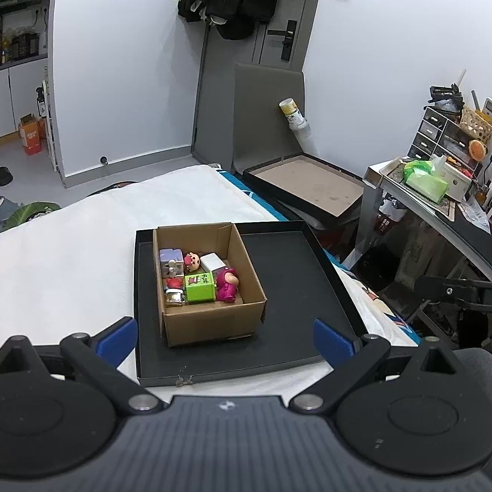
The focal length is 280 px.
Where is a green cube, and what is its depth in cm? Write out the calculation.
Position in the image: (200, 284)
Opposite edges: (185, 288), (215, 286)
Size in the image = sqrt((215 - 185)^2 + (288 - 286)^2) = 30 px
Real size ≈ 5.1 cm
Distance from the camera = focal length * real size / size in the image = 280 * 5.1 / 30 = 47.6 cm
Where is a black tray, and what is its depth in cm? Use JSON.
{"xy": [284, 251], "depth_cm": 65.0}
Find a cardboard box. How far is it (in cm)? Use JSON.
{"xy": [190, 323], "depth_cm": 39.8}
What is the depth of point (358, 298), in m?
0.564
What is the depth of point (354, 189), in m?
0.991
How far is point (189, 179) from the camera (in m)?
0.831
